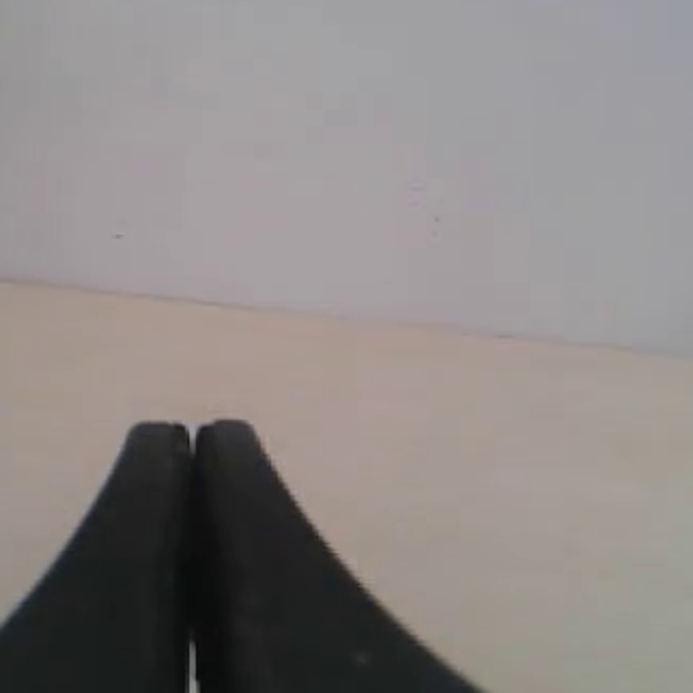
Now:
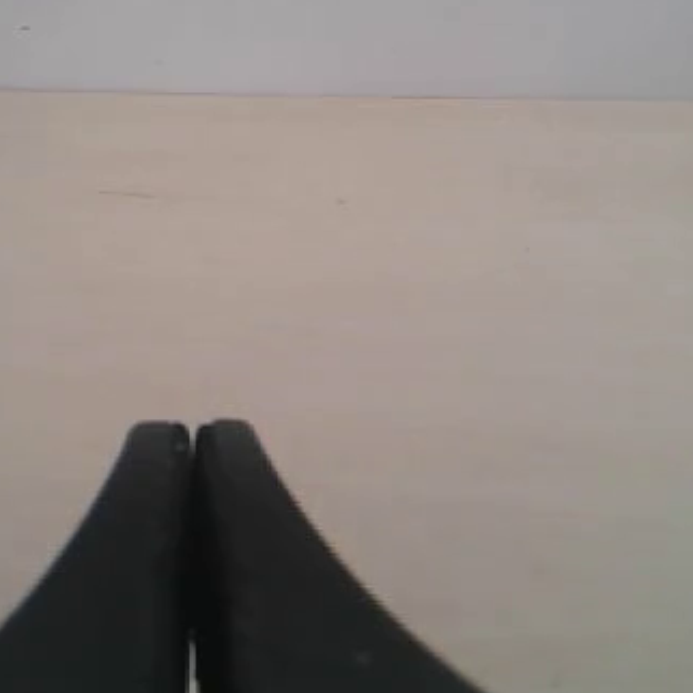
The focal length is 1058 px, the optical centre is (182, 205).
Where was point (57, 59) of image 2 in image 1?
[142, 266]
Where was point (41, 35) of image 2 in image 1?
[130, 244]
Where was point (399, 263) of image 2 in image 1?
[464, 508]
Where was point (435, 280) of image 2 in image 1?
[500, 531]
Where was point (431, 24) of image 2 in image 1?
[503, 266]
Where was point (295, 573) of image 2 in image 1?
on the gripper
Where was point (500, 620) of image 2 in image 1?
out of view
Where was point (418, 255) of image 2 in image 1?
[483, 501]
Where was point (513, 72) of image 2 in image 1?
[583, 317]
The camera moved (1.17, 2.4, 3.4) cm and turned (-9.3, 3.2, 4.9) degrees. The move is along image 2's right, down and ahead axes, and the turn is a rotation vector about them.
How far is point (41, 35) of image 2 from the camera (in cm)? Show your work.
In image 1: (130, 244)
Lens distortion: small
With the camera's turn undone = (130, 244) rotated by (9.3, -3.2, -4.9) degrees = (66, 78)
Parallax in y = 78 - 35 = 43 px
Pixels from centre = 78 - 205 = -127 px
Depth = (focal length * move down - pixels from centre * move ahead) / parallax = (1058 * 2.4 - (-127) * 3.4) / 43 = (2539.2 - (-431.8)) / 43 = 2971 / 43 = 69.1 cm
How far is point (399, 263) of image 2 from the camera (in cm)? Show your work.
In image 1: (464, 508)
Lens distortion: small
With the camera's turn undone = (464, 508) rotated by (9.3, -3.2, -4.9) degrees = (411, 305)
Parallax in y = 305 - 263 = 42 px
Pixels from centre = 305 - 205 = 100 px
Depth = (focal length * move down - pixels from centre * move ahead) / parallax = (1058 * 2.4 - 100 * 3.4) / 42 = (2539.2 - 340) / 42 = 2199.2 / 42 = 52.4 cm
